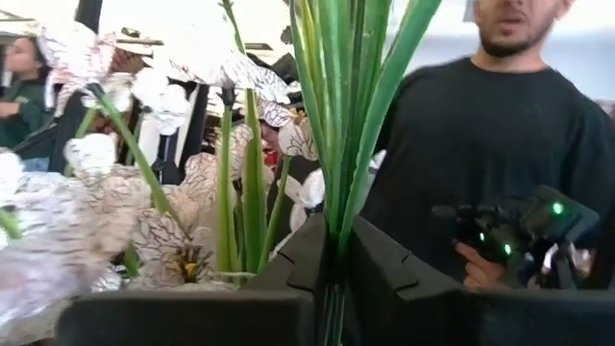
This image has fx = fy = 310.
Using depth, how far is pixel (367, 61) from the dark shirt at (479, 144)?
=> 63.1 centimetres.
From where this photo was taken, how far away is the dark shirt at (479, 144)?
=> 62.8 centimetres.
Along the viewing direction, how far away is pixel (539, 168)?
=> 59.3 centimetres.
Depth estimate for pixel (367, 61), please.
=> 9.0 centimetres.
